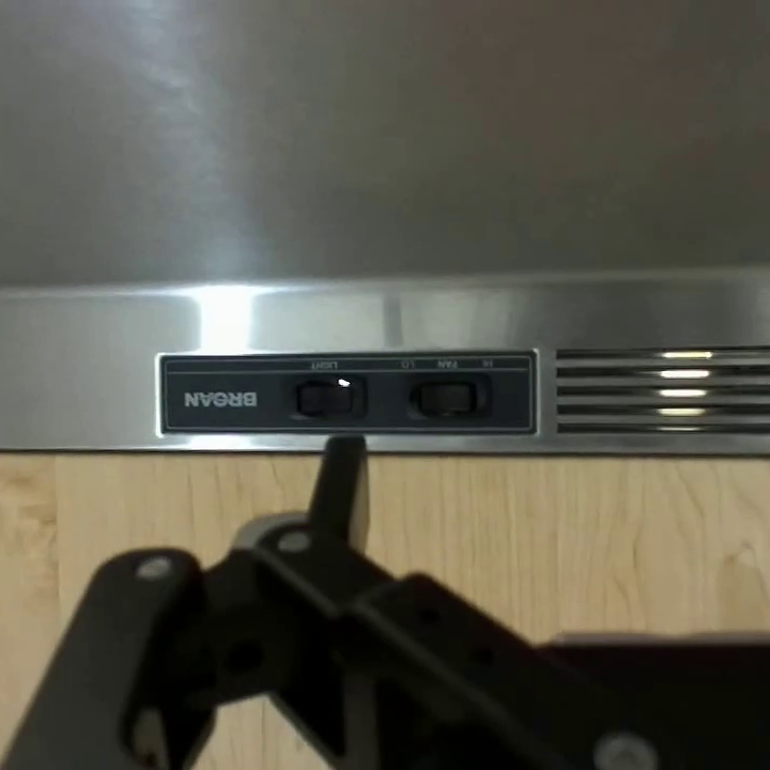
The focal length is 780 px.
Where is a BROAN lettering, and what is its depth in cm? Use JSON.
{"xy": [219, 399], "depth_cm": 29.9}
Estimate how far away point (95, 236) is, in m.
0.27
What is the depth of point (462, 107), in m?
0.20
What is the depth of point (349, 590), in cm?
9.9
